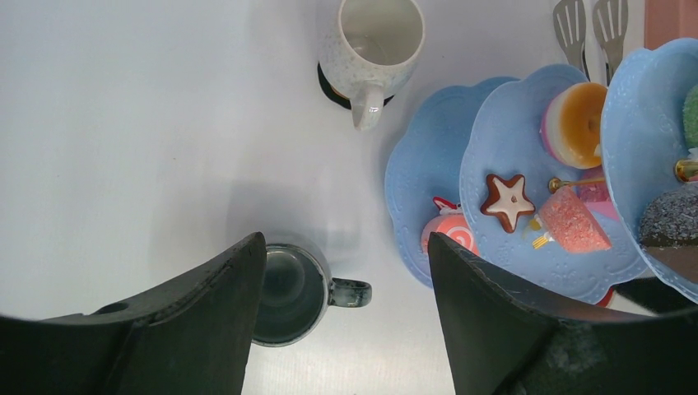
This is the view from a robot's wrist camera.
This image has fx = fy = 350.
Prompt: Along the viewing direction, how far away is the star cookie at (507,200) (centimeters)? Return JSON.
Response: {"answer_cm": 28.7}

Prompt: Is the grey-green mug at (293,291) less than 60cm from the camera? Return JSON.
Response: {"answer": true}

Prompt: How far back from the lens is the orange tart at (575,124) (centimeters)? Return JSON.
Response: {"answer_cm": 27.9}

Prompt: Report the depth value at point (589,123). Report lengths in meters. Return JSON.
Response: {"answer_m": 0.278}

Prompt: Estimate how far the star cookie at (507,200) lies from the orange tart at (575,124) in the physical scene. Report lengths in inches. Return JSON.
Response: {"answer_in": 3.1}

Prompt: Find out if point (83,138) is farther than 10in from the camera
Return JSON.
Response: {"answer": true}

